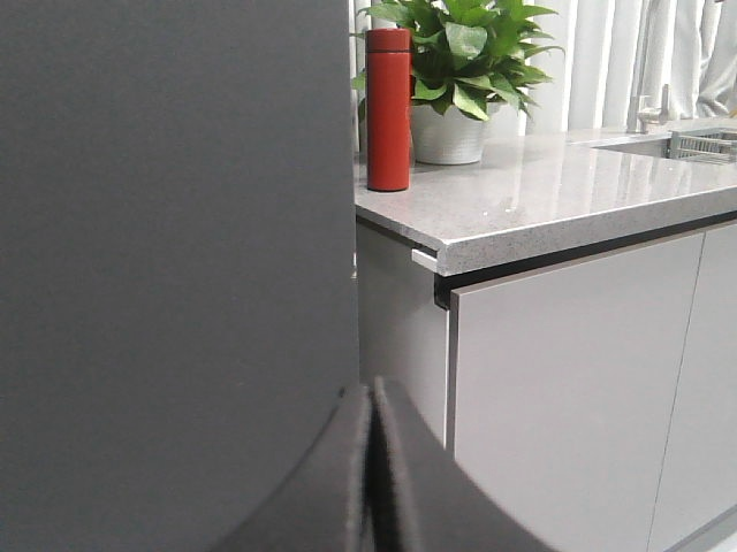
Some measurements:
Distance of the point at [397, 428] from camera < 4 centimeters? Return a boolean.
false
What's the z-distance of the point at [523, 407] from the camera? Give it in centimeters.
I'd say 83.6 centimeters.
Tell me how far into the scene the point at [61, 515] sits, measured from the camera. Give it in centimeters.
Looks like 44.1 centimeters.
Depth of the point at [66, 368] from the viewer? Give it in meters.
The point at [66, 368] sits about 0.418 meters away.
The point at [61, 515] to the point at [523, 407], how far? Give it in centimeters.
The distance is about 61.0 centimeters.
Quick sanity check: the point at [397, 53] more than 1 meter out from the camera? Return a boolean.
false
